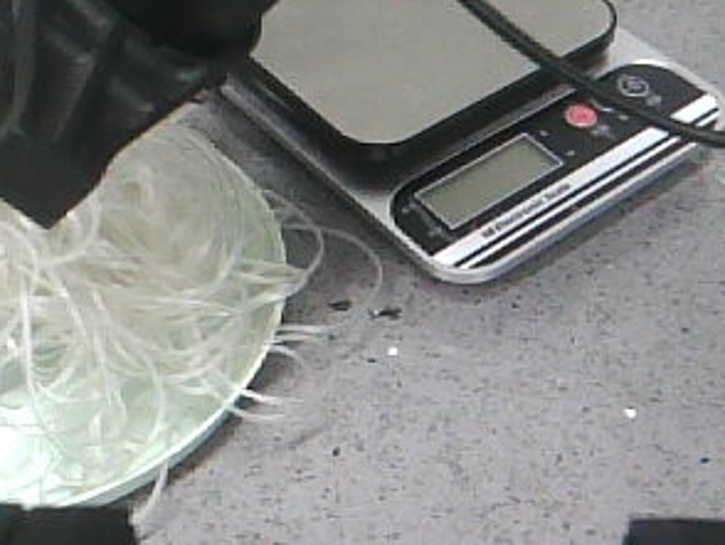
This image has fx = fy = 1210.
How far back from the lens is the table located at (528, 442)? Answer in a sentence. Relative to the camera, the table located at (528, 442) sits at a depth of 37.9cm.
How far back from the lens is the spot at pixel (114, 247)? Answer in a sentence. Relative to the camera, the spot at pixel (114, 247) sits at a depth of 35.0cm.
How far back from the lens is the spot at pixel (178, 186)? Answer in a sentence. Relative to the camera, the spot at pixel (178, 186) sits at a depth of 36.4cm.
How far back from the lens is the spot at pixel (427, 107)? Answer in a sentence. Relative to the camera, the spot at pixel (427, 107) sits at a depth of 43.8cm.
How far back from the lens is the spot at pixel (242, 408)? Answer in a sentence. Relative to the camera, the spot at pixel (242, 408) sits at a depth of 38.9cm.
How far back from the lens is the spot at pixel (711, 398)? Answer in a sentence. Relative to the camera, the spot at pixel (711, 398) sits at a depth of 39.1cm.
